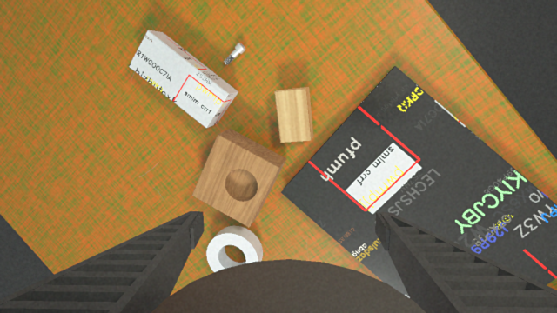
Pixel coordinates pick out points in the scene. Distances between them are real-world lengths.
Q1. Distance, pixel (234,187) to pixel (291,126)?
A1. 86 mm

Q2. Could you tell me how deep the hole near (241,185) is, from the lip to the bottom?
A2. 12 mm

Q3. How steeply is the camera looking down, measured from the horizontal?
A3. 71 deg

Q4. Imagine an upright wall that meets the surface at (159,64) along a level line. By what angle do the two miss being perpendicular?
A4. 0 deg

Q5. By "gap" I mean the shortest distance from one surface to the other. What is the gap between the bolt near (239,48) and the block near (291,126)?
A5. 49 mm

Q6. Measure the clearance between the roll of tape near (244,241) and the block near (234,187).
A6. 22 mm

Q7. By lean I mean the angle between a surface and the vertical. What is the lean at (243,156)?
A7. 90 deg

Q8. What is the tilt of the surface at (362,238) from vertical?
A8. 90 deg

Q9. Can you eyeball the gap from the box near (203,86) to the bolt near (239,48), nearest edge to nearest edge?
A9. 15 mm

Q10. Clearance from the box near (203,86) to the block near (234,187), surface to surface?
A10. 14 mm

